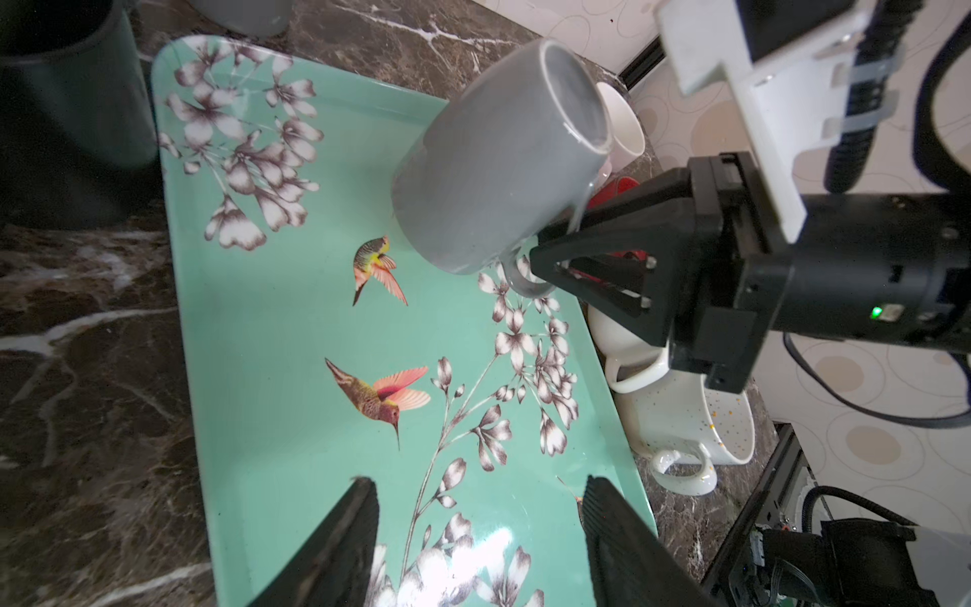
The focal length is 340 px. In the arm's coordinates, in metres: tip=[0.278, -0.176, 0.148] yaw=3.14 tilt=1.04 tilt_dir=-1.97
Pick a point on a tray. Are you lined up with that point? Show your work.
Tray: at (263, 341)
Going straight down, the gripper lands at: (353, 486)
Error right in the image ≈ -0.062 m
Error up in the image ≈ 0.070 m
Image right, in the arm's axes = (cos(yaw), sin(yaw)) = (cos(3.14), sin(3.14)) = (-1.000, 0.002)
Image up, in the arm's axes = (-sin(yaw), cos(yaw)) = (-0.002, -1.000)
Move = error right × image right + error up × image up = -0.062 × (-1.000, 0.002) + 0.070 × (-0.002, -1.000) = (0.062, -0.070) m
Goal = tip + move = (0.278, -0.176) + (0.062, -0.070) = (0.340, -0.246) m
Distance to move = √(0.062² + (-0.070)²) = 0.094 m
Lined up (within 0.02 m)? 0.094 ≥ 0.02, so no
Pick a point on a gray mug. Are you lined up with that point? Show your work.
Gray mug: at (488, 162)
Going straight down, the gripper lands at: (353, 486)
Error right in the image ≈ 0.007 m
Error up in the image ≈ 0.125 m
Image right, in the arm's axes = (cos(yaw), sin(yaw)) = (cos(3.14), sin(3.14)) = (-1.000, 0.002)
Image up, in the arm's axes = (-sin(yaw), cos(yaw)) = (-0.002, -1.000)
Move = error right × image right + error up × image up = 0.007 × (-1.000, 0.002) + 0.125 × (-0.002, -1.000) = (-0.007, -0.125) m
Goal = tip + move = (0.278, -0.176) + (-0.007, -0.125) = (0.271, -0.301) m
Distance to move = √((-0.007)² + (-0.125)²) = 0.125 m
Lined up (within 0.02 m)? 0.125 ≥ 0.02, so no
